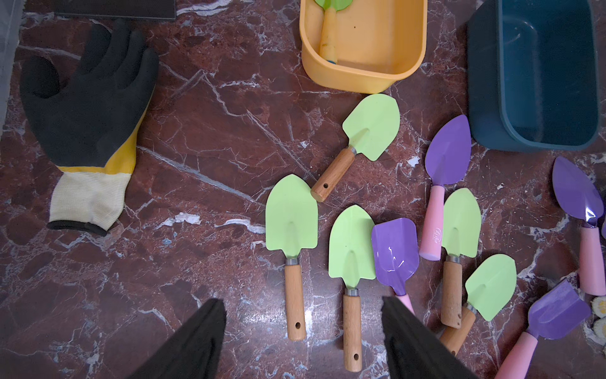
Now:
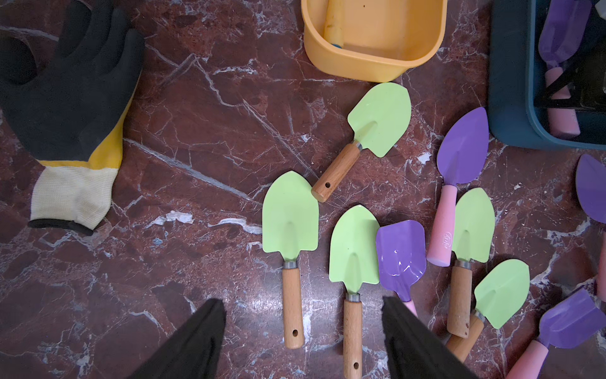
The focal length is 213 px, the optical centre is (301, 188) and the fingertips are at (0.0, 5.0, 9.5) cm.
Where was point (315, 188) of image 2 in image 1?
[314, 189]
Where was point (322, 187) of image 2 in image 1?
[321, 187]
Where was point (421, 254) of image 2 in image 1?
[413, 250]
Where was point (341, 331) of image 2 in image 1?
[341, 326]
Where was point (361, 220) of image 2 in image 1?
[357, 219]
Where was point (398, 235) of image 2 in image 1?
[391, 232]
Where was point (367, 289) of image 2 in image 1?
[365, 284]
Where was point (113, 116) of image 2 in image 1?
[130, 125]
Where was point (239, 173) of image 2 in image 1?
[243, 176]
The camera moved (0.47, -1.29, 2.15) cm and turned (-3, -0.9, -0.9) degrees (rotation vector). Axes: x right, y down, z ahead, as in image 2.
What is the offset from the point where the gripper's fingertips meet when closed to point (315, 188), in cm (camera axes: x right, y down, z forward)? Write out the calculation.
Match in image 1: (314, 189)
Lens distortion: small
With the camera's turn undone = (314, 189) rotated by (3, 0.9, 0.9) degrees = (317, 178)
Parallax in y = 178 - 188 = -10 px
Pixels from centre = 178 - 188 = -10 px
Depth = (focal length × move down - pixels from centre × move ahead) / parallax = (213 × (-1.29) - (-10) × 2.15) / (-10) = (-274.77 - (-21.5)) / (-10) = -253.27 / (-10) = 25.3 cm
Right of the camera = (x - centre x) × depth / focal length = (315 - 301) × 25.3 / 213 = 1.7 cm
Down from the camera = (y - centre y) × depth / focal length = (188 - 188) × 25.3 / 213 = 0.0 cm
From the fingertips = (right, down, depth) - fingertips = (1.7, 0.0, 25.3) - (0.0, 5.0, 9.5) = (1.7, -5.0, 15.8) cm
If I closed now, would that point be between the fingertips? no
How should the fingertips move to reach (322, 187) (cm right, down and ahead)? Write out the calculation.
Match in image 1: (321, 187)
Lens distortion: small, but non-square pixels can throw off triangulation
Depth by eye ≈ 24.8 cm
Right of the camera = (x - centre x) × depth / focal length = (322 - 301) × 24.8 / 213 = 2.4 cm
Down from the camera = (y - centre y) × depth / focal length = (187 - 188) × 24.8 / 213 = -0.1 cm
From the fingertips = (right, down, depth) - fingertips = (2.4, -0.1, 24.8) - (0.0, 5.0, 9.5) = (2.4, -5.1, 15.3) cm
If I closed now, would that point be between the fingertips? no
